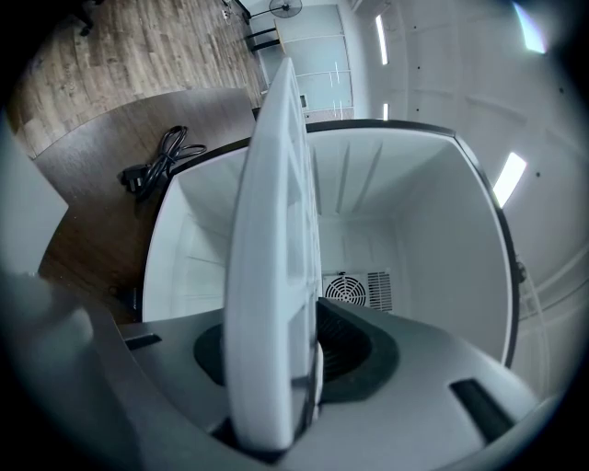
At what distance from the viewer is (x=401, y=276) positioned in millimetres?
241

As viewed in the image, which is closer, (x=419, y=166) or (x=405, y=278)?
(x=419, y=166)

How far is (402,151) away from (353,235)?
0.188 metres

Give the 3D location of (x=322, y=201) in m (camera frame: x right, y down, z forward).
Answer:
(0.046, -0.056, 0.238)

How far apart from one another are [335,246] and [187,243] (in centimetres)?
26.9

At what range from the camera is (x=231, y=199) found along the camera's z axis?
187mm

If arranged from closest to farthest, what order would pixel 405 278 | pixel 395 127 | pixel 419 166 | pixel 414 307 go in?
1. pixel 395 127
2. pixel 419 166
3. pixel 414 307
4. pixel 405 278

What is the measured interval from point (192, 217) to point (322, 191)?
20.6 centimetres

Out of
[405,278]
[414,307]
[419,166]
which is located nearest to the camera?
[419,166]

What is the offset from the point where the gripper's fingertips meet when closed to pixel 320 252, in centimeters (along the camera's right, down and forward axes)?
(6.0, -1.1, 18.6)

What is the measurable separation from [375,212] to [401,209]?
0.187 ft

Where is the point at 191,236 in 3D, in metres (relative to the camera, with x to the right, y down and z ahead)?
(-0.156, 0.006, 0.180)

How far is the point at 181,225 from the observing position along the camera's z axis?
16.3 centimetres

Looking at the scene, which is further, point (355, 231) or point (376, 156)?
point (355, 231)

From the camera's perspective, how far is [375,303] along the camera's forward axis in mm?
238

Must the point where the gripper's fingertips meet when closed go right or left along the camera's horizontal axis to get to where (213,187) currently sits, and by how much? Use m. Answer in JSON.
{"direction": "left", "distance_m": 0.104}

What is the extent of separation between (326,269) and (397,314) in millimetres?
175

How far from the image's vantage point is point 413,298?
0.209 m

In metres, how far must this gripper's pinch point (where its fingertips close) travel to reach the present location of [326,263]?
0.190

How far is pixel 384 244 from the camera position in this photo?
27.0 cm

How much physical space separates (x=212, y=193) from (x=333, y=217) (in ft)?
0.782

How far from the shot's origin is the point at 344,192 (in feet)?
0.709

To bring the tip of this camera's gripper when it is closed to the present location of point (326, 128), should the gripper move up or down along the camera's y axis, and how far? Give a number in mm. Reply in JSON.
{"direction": "up", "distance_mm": 166}

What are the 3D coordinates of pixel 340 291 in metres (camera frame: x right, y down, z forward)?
(0.089, 0.116, 0.257)

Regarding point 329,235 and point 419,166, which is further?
point 329,235

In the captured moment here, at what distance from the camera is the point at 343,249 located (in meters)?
0.285

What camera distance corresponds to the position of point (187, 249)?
169 mm
